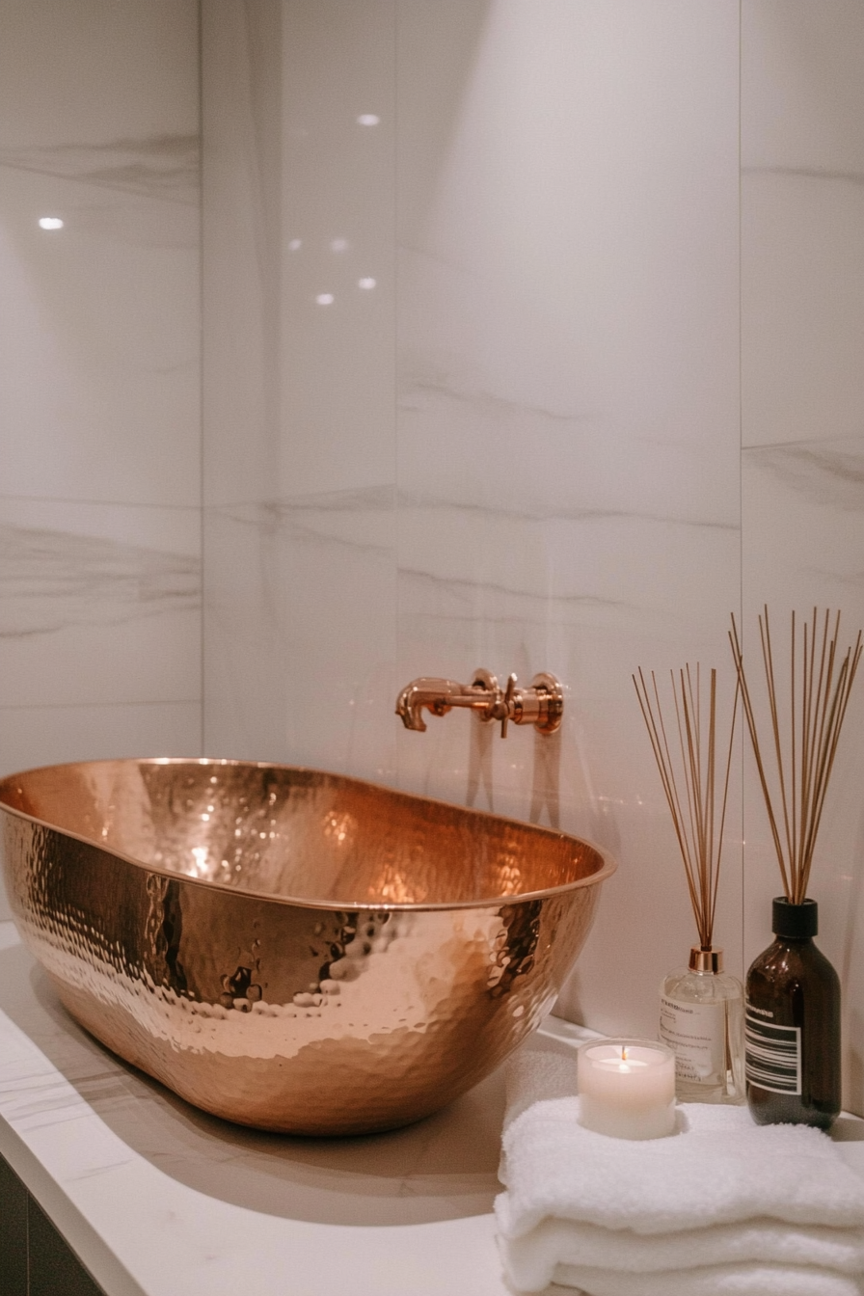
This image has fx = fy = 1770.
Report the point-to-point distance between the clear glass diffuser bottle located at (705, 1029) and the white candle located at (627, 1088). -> 5.1 inches.
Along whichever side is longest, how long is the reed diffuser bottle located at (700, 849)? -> 10.7 inches.
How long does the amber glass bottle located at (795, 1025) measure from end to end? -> 5.1 inches.
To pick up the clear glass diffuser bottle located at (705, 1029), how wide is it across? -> 2.0 inches.
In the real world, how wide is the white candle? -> 2.5 inches.
